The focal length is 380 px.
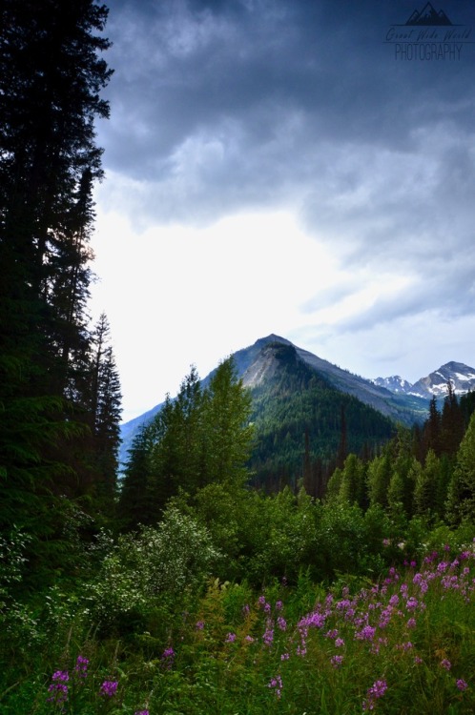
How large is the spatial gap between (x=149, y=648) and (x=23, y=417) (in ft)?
15.1

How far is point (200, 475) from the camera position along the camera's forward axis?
1977cm

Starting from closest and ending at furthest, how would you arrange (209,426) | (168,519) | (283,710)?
(283,710), (168,519), (209,426)

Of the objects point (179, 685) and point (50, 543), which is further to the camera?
point (50, 543)

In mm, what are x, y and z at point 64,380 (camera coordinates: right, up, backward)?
(-5453, -736, -12016)

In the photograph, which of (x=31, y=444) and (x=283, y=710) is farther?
(x=31, y=444)

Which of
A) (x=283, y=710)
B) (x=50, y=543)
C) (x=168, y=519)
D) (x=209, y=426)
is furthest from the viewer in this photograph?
(x=209, y=426)

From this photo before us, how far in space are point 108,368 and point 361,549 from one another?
96.8ft

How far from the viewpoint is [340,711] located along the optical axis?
338 cm

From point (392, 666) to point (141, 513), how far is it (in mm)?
15545

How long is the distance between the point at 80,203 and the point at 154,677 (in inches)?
620

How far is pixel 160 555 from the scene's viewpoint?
8.00 metres

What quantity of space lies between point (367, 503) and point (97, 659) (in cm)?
7396

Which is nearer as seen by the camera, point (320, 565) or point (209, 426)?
point (320, 565)

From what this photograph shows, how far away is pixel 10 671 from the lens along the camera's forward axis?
384 cm

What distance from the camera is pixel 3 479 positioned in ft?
22.8

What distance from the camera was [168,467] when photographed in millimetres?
18500

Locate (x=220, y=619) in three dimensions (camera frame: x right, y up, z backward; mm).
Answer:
(-234, -3668, -5344)

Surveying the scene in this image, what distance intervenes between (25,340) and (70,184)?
8697 millimetres

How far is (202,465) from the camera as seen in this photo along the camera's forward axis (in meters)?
20.0

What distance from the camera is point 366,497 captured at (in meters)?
70.3

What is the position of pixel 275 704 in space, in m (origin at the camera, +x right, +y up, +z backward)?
(0.34, -3.11, -3.41)

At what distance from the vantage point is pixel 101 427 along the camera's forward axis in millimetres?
30188
